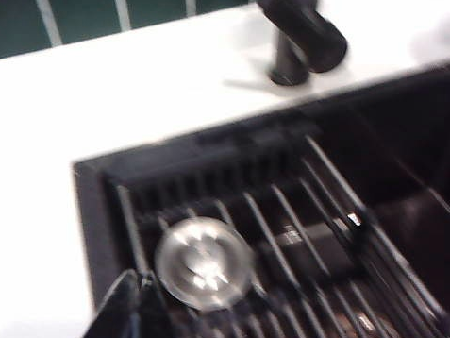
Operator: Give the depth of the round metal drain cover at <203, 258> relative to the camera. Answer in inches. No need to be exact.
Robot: The camera is 15 inches from the round metal drain cover at <203, 258>.
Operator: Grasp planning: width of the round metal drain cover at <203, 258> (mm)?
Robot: I'd estimate 91 millimeters.
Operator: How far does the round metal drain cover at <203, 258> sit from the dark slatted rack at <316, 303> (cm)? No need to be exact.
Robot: Roughly 10 centimeters.
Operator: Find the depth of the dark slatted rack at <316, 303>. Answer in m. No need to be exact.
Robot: The depth is 0.37 meters.
